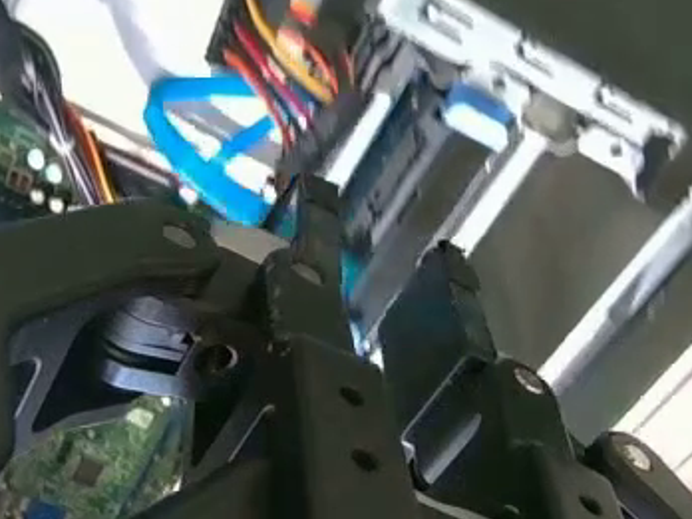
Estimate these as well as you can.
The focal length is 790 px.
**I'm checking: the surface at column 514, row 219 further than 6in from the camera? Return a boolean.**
true

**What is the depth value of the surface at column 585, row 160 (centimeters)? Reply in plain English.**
The distance from the camera to the surface at column 585, row 160 is 30.7cm.

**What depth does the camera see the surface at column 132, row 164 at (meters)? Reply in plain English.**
The depth of the surface at column 132, row 164 is 0.314m.

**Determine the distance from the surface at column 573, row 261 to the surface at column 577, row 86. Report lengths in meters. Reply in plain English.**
The vector from the surface at column 573, row 261 to the surface at column 577, row 86 has a length of 0.107m.

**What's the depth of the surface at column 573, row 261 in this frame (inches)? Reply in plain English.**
Measured from the camera, the surface at column 573, row 261 is 11.1in away.

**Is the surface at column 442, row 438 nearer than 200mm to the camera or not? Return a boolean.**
true

